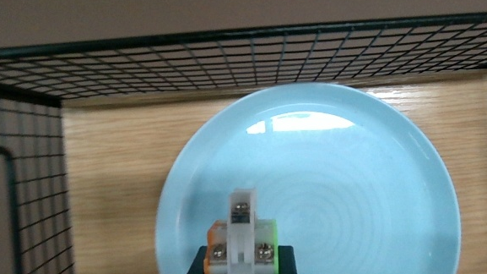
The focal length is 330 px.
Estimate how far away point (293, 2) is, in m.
0.373
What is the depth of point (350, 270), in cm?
21.6
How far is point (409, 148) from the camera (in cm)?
21.2
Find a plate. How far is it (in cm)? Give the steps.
Position in the image: (353, 182)
Opposite edges: (172, 167), (459, 221)
Apparent size = sqrt((459 - 172)^2 + (221 - 167)^2) = 292 px
Physical size: about 18.4 cm
Depth = focal length * physical size / apparent size = 330 * 18.4 / 292 = 20.8 cm
